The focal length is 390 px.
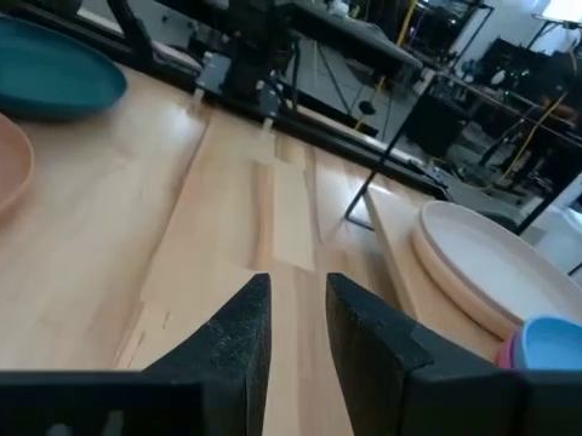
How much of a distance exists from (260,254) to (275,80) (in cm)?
38.6

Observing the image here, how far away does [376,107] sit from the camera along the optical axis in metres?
1.28

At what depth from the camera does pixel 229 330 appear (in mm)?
72

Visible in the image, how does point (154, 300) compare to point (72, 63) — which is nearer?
point (154, 300)

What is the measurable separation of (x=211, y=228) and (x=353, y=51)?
79.3 centimetres

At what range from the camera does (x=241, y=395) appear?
6.2 cm

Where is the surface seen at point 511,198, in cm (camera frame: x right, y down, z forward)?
(201.6, -18.3, 372.5)

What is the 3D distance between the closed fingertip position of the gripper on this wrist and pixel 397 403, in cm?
5.0

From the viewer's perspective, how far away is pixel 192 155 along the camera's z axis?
1.364ft

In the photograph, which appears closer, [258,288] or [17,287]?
[258,288]

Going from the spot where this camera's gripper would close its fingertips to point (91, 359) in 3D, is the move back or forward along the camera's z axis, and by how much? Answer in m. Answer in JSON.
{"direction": "forward", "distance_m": 0.089}

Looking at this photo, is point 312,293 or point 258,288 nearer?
point 258,288

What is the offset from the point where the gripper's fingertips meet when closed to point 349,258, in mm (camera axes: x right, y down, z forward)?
(54, 21, 286)

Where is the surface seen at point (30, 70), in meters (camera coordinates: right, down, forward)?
(-0.277, -0.157, 0.403)

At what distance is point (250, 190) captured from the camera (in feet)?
1.35

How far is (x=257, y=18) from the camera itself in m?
0.50

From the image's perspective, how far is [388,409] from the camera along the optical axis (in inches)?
2.58

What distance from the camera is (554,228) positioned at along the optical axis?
92.63 inches

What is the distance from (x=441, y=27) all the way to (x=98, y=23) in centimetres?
471.5

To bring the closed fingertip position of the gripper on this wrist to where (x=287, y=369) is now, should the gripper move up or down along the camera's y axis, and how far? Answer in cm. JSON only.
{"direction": "down", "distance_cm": 7.9}

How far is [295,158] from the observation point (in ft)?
1.76

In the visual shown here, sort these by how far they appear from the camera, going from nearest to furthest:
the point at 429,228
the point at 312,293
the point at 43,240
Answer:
1. the point at 43,240
2. the point at 312,293
3. the point at 429,228

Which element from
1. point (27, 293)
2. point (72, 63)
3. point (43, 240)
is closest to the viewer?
point (27, 293)

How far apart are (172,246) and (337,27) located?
829mm

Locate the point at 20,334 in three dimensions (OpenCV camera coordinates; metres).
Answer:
(-0.137, 0.059, 0.190)

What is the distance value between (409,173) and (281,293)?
40.2 centimetres

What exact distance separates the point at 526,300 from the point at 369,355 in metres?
0.32
